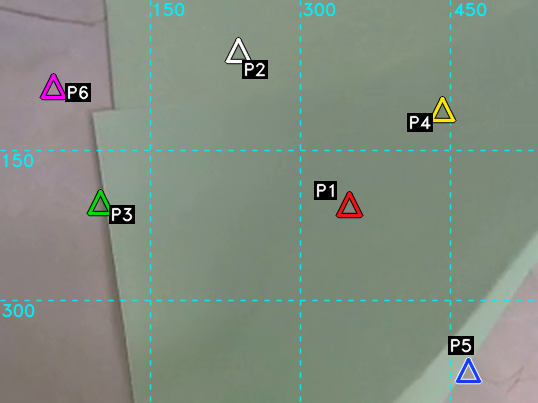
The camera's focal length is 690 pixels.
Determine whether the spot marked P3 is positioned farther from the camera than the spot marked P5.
Nope
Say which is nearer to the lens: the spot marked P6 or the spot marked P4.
spot marked P6
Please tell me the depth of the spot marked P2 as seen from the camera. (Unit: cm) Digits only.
10.4
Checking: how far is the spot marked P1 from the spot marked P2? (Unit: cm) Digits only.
2.8
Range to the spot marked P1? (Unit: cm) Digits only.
10.8
